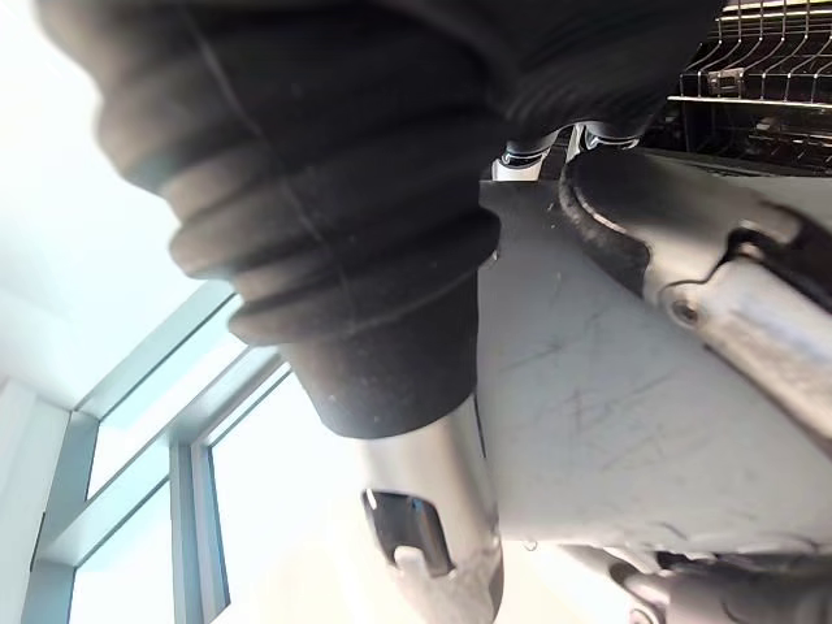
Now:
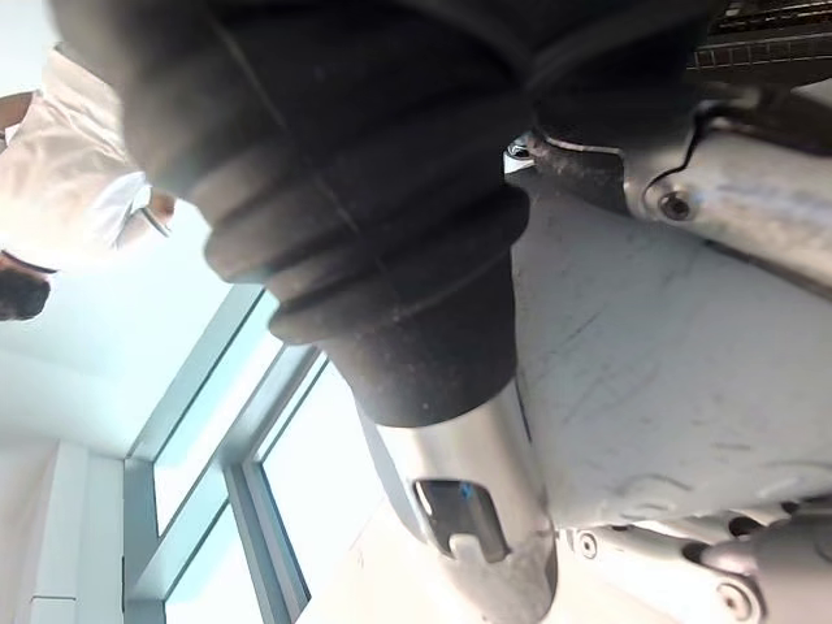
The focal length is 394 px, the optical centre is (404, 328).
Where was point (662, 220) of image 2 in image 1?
moved
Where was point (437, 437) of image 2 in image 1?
moved
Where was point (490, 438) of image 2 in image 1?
moved
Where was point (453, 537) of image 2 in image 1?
moved
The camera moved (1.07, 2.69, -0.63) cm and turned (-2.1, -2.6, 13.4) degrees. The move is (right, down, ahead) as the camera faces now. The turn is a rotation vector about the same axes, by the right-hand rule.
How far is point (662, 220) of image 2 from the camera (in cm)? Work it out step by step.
In image 1: it moved, so can't triangulate
Depth by eye ~ 7.6 cm
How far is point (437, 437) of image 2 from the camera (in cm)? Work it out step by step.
In image 1: it moved, so can't triangulate
Depth by eye ~ 7.1 cm
